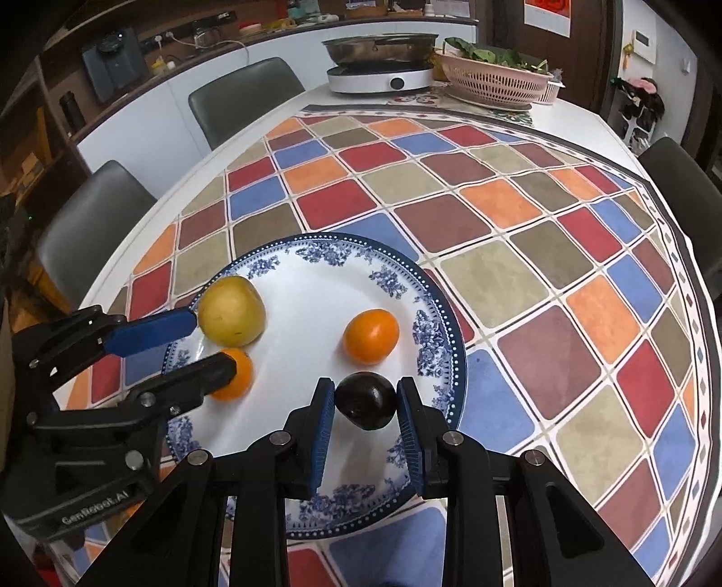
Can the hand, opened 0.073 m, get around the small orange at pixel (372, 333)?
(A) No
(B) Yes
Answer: B
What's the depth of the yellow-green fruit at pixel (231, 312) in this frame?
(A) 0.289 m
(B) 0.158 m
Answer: B
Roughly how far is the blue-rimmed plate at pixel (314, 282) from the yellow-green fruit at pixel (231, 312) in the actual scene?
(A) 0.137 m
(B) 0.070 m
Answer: B
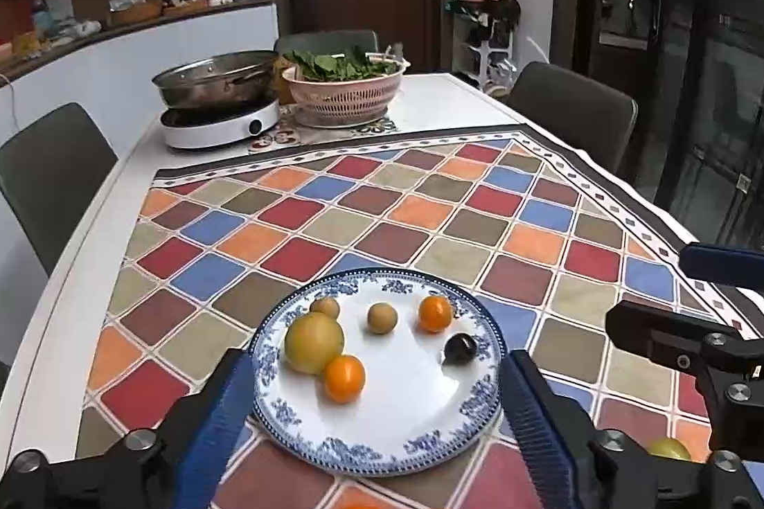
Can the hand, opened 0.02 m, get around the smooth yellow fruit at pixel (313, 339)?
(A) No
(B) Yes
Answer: A
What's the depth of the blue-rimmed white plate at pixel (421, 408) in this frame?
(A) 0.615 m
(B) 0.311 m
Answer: B
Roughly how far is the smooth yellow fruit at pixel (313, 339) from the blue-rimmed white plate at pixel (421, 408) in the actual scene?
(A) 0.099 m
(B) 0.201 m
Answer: A
